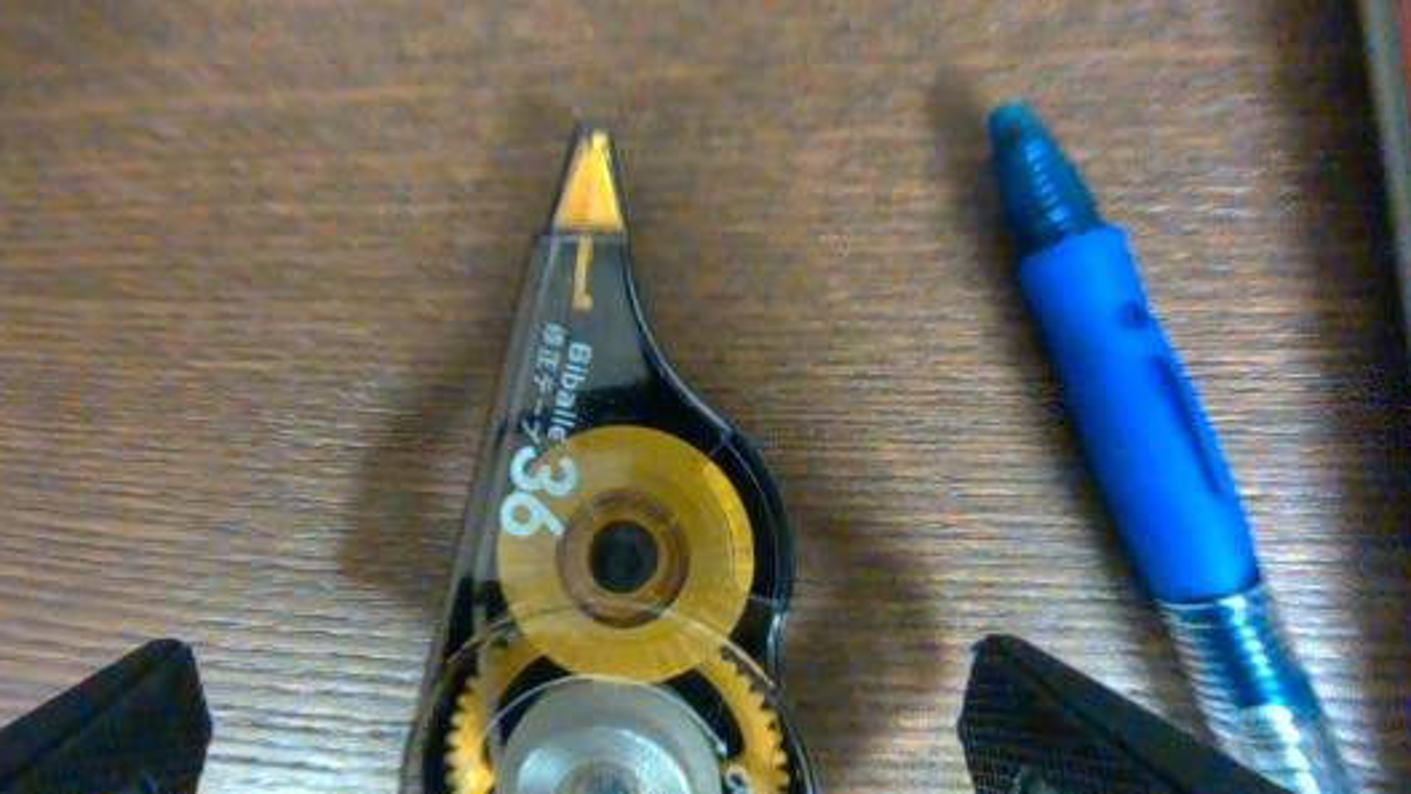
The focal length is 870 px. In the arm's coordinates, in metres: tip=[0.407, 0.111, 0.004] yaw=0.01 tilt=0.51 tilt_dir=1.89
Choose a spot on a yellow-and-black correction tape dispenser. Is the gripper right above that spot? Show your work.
Yellow-and-black correction tape dispenser: pixel (602, 739)
Where the gripper would land: (589, 678)
Error right in the picture ≈ 0.001 m
Error up in the picture ≈ -0.008 m
Picture right, in the arm's axes = (cos(yaw), sin(yaw)) = (cos(0.01), sin(0.01)) = (1.000, 0.010)
Picture up, in the arm's axes = (-sin(yaw), cos(yaw)) = (-0.010, 1.000)
Move = error right × picture right + error up × picture up = 0.001 × (1.000, 0.010) + (-0.008) × (-0.010, 1.000) = (0.001, -0.008) m
Goal = tip + move = (0.407, 0.111) + (0.001, -0.008) = (0.408, 0.103) m
Distance to move = √(0.001² + (-0.008)²) = 0.008 m
Lined up (within 0.02 m)? 0.008 < 0.02, so yes
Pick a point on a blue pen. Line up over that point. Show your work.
Blue pen: pixel (1142, 426)
Where the gripper would land: (589, 678)
Error right in the picture ≈ 0.058 m
Error up in the picture ≈ 0.028 m
Picture right, in the arm's axes = (cos(yaw), sin(yaw)) = (cos(0.01), sin(0.01)) = (1.000, 0.010)
Picture up, in the arm's axes = (-sin(yaw), cos(yaw)) = (-0.010, 1.000)
Move = error right × picture right + error up × picture up = 0.058 × (1.000, 0.010) + 0.028 × (-0.010, 1.000) = (0.058, 0.029) m
Goal = tip + move = (0.407, 0.111) + (0.058, 0.029) = (0.465, 0.140) m
Distance to move = √(0.058² + 0.029²) = 0.065 m
Already lined up (within 0.02 m)? 0.065 ≥ 0.02, so no
